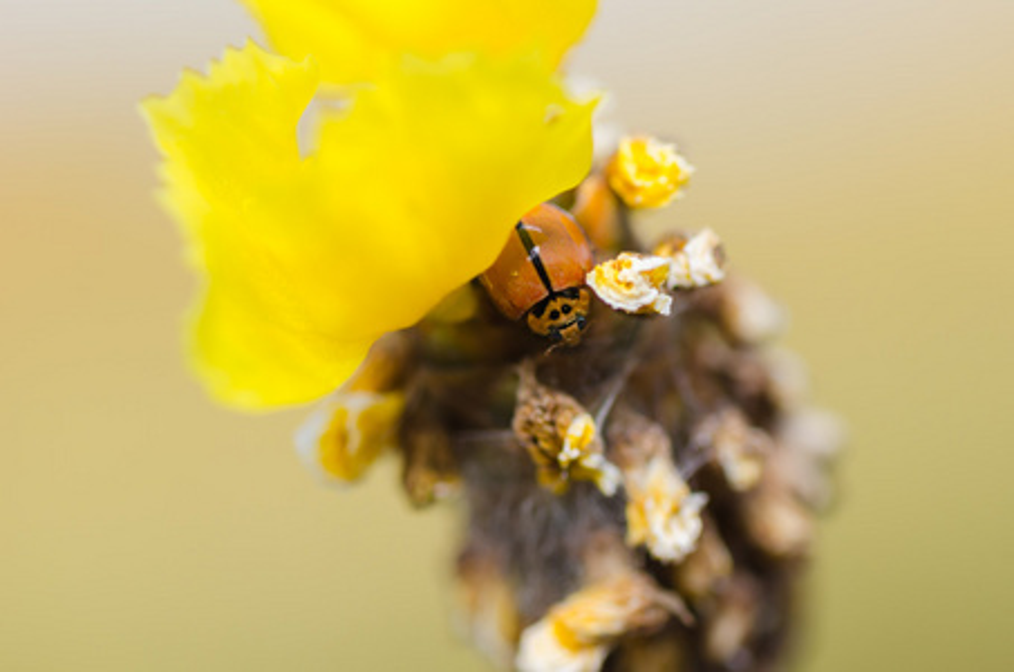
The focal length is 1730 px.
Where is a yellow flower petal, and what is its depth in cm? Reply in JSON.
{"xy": [348, 202], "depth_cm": 5.9}
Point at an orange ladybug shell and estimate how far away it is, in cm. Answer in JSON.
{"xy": [549, 252], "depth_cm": 6.4}
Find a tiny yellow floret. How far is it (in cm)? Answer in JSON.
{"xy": [648, 173], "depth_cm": 7.0}
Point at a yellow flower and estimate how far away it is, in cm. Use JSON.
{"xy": [350, 433], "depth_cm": 7.2}
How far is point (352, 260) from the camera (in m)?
0.060
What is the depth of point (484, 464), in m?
0.073
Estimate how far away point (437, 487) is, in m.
0.072
